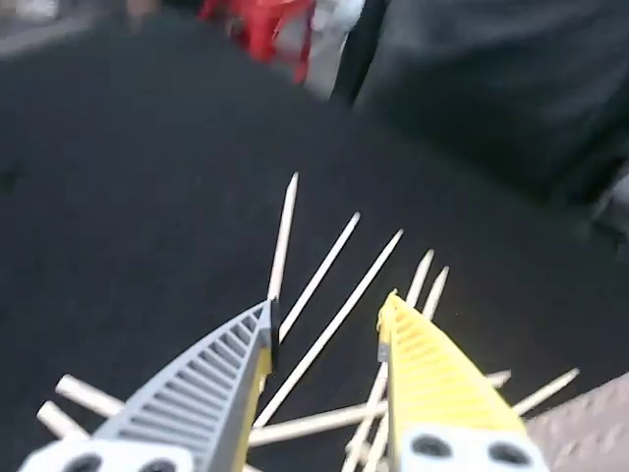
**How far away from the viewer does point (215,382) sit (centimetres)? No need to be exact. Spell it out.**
nine centimetres

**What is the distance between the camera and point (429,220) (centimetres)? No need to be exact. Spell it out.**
thirty-nine centimetres

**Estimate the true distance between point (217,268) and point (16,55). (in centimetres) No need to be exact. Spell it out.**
twenty-eight centimetres

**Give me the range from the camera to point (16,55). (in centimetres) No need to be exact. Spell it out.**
forty centimetres

